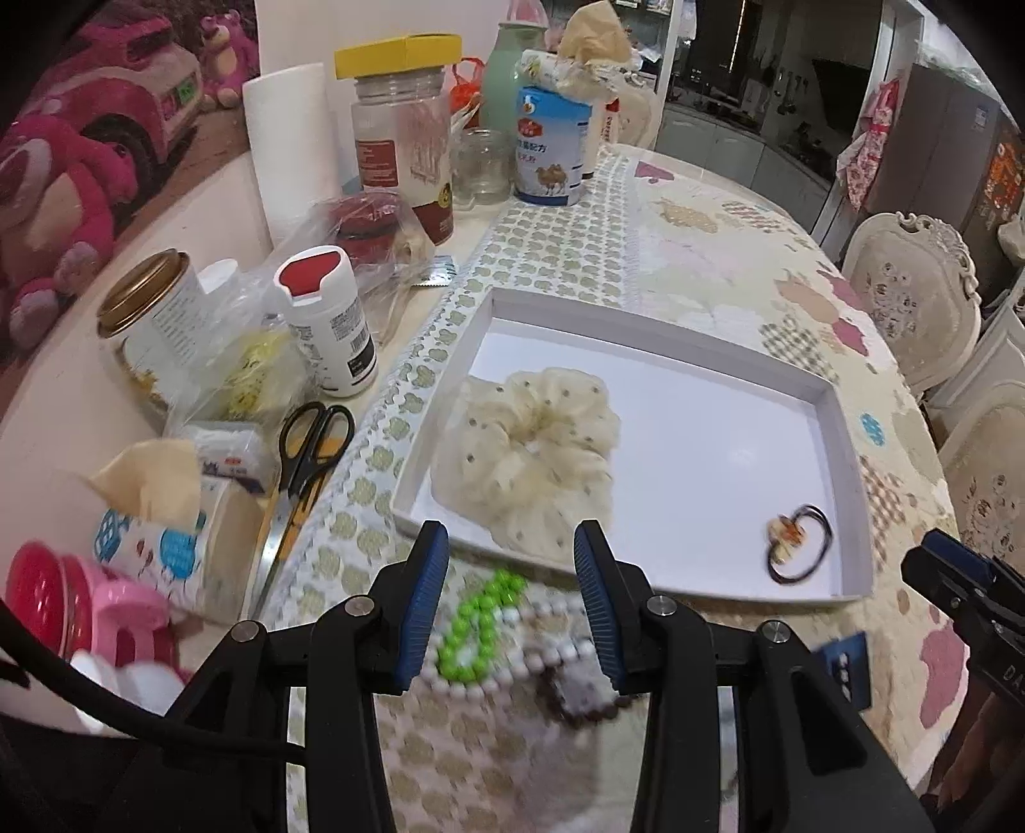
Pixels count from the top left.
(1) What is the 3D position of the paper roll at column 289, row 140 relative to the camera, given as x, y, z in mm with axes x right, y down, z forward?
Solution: (-199, -260, 238)
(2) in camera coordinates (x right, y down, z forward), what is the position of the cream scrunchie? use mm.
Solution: (5, 19, 226)
